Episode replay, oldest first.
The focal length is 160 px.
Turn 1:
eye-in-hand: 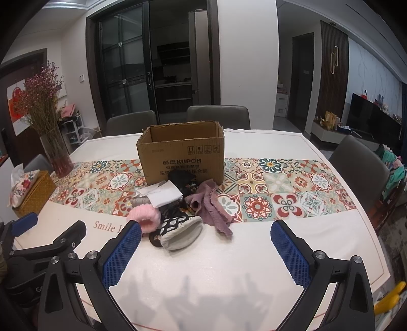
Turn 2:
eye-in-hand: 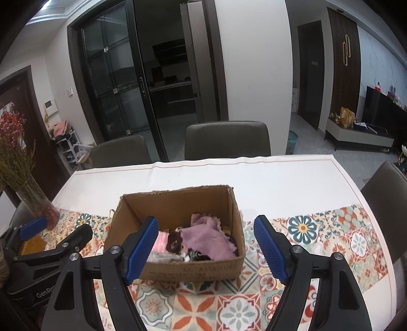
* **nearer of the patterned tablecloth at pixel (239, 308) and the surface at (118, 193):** patterned tablecloth at pixel (239, 308)
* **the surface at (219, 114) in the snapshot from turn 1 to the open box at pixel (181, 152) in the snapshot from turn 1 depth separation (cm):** 45.8
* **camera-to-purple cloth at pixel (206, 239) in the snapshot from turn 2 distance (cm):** 27.1
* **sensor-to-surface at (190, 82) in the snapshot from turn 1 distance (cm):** 296.4
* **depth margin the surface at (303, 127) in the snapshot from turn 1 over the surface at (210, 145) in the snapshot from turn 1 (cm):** 225.4
